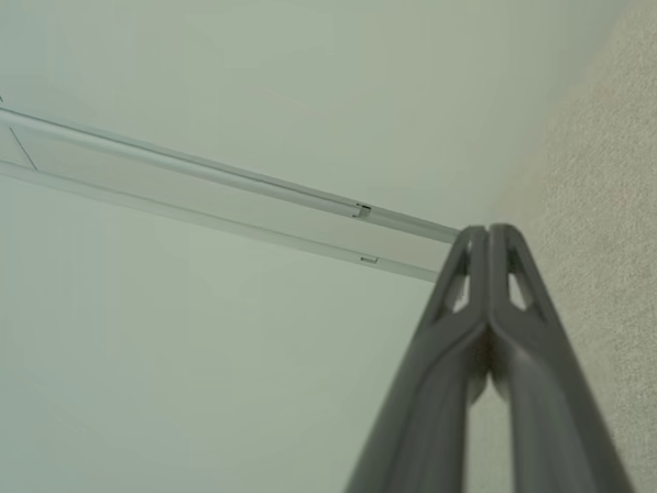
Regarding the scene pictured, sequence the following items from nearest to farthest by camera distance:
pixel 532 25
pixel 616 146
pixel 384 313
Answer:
pixel 616 146
pixel 532 25
pixel 384 313

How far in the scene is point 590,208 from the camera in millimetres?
366

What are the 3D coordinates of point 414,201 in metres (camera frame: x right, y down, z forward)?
(0.187, -0.099, 1.211)

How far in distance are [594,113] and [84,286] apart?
984 mm

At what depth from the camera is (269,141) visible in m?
1.126

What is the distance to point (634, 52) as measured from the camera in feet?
1.156

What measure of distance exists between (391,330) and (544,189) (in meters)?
0.773

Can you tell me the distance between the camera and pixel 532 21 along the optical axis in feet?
2.391

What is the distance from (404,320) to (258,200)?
0.410 metres

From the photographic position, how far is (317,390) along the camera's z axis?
1.114m

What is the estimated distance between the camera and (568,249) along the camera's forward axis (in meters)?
0.387

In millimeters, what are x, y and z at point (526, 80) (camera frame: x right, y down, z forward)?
(314, -269, 826)

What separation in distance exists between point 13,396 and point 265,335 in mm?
413

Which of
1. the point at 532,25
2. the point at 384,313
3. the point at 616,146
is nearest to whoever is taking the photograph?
the point at 616,146

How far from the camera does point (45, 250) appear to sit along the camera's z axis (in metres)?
1.155

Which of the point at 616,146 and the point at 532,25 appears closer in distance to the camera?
the point at 616,146

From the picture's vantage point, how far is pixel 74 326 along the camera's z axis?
43.69 inches

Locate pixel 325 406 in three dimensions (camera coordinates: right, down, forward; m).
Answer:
(-0.002, 0.301, 1.097)

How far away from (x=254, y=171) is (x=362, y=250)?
0.293 m

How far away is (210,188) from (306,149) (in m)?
0.225

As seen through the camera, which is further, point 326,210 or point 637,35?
point 326,210

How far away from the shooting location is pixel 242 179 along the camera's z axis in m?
1.213
